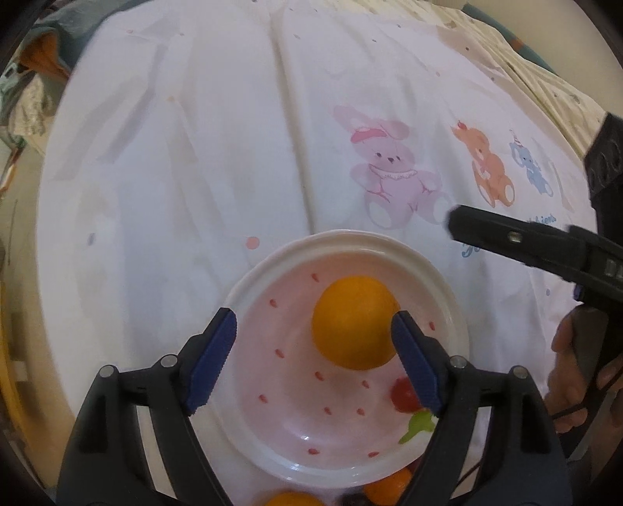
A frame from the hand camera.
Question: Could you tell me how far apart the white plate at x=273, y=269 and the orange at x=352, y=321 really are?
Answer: 6.3 cm or so.

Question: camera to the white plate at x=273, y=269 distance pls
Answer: 15.7 cm, roughly.

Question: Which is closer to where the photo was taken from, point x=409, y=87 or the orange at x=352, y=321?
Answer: That would be the orange at x=352, y=321.

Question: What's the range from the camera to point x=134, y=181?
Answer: Estimated at 15.0 cm.

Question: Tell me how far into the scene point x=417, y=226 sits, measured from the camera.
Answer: About 20.7 cm.

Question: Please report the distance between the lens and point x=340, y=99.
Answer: It's 23.8 cm away.

